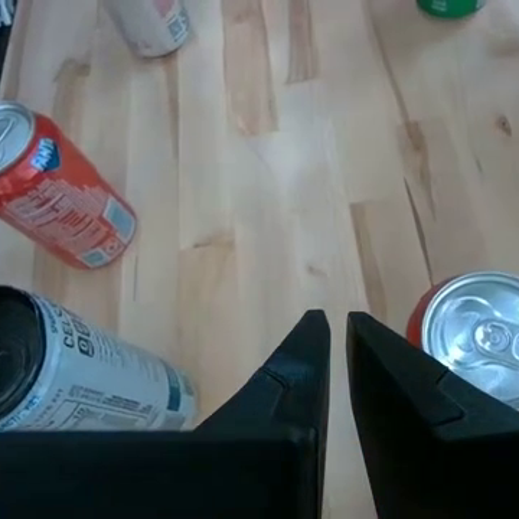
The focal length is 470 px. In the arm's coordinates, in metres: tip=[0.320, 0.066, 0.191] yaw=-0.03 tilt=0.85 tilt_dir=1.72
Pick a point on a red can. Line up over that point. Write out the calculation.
Red can: at (488, 322)
Going straight down, the gripper lands at: (388, 435)
Offset right in the picture ~ 0.045 m
Offset up in the picture ~ 0.026 m
Picture right, in the arm's axes = (cos(yaw), sin(yaw)) = (cos(-0.03), sin(-0.03)) = (1.000, -0.030)
Picture up, in the arm's axes = (-sin(yaw), cos(yaw)) = (0.030, 1.000)
Move = offset right * picture right + offset up * picture up = 0.045 * (1.000, -0.030) + 0.026 * (0.030, 1.000) = (0.046, 0.025) m
Target = tip + move = (0.320, 0.066) + (0.046, 0.025) = (0.366, 0.091) m
Distance to move = sqrt(0.046**2 + 0.025**2) = 0.052 m
Lined up already (within 0.02 m)? 0.052 >= 0.02, so no
